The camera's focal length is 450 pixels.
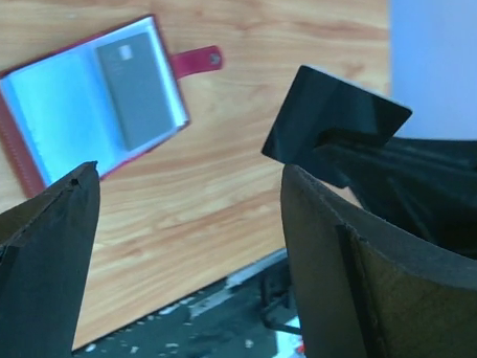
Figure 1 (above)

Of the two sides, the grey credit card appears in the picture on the left.
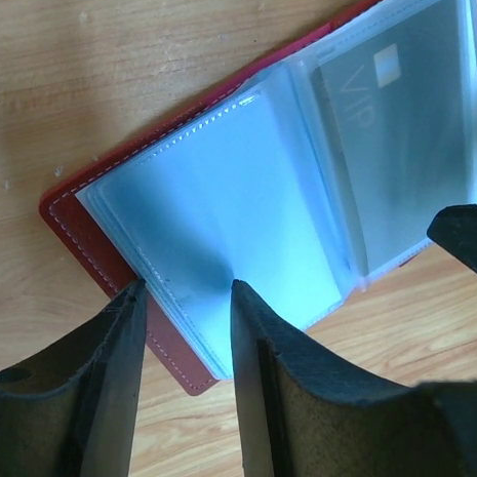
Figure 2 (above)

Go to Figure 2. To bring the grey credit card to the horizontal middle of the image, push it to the left.
